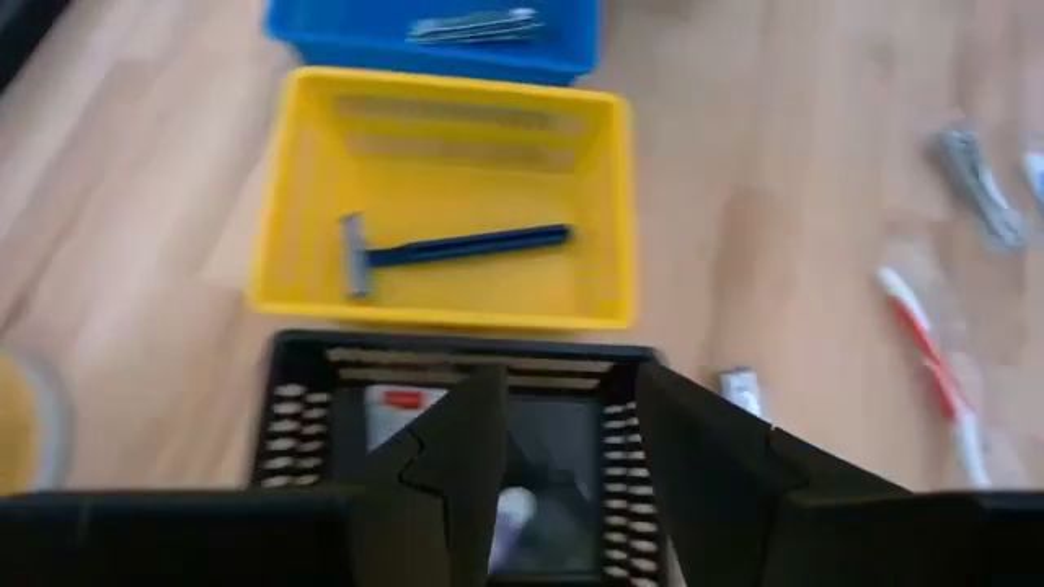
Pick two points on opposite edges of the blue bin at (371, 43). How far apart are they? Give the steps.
Actual size: about 14.4 cm
Edge pixels: (289, 42), (597, 42)
Apparent size = 597 - 289 = 308 px
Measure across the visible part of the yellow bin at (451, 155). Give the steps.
Actual size: about 15.1 cm
Edge pixels: (271, 189), (632, 212)
Apparent size = sqrt((632 - 271)^2 + (212 - 189)^2) = 362 px
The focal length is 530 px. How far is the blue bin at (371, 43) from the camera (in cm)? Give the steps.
Distance = focal length * actual size / apparent size = 530 * 14.4 / 308 = 24.8 cm
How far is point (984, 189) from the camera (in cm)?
32.0
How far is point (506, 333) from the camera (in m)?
0.241
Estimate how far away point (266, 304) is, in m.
0.200
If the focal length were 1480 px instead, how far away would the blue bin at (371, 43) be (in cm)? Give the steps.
Distance = focal length * actual size / apparent size = 1480 * 14.4 / 308 = 69.2 cm
